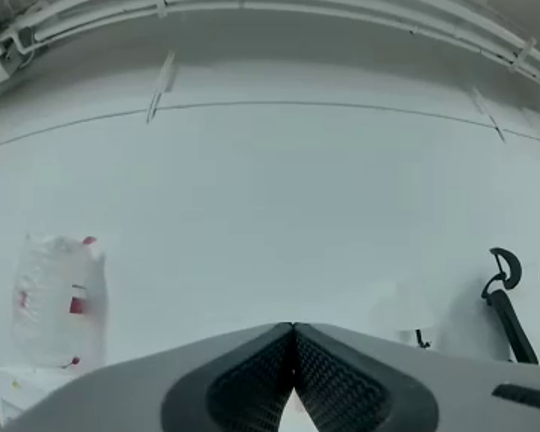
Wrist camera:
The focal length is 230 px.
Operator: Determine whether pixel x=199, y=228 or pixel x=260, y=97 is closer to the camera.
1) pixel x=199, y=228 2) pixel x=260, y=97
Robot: 1)
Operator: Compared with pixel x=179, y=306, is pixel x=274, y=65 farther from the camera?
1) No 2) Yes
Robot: 2)
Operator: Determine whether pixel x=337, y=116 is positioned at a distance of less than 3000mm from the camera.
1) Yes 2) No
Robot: 1)
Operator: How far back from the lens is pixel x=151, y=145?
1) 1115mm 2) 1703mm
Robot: 1)
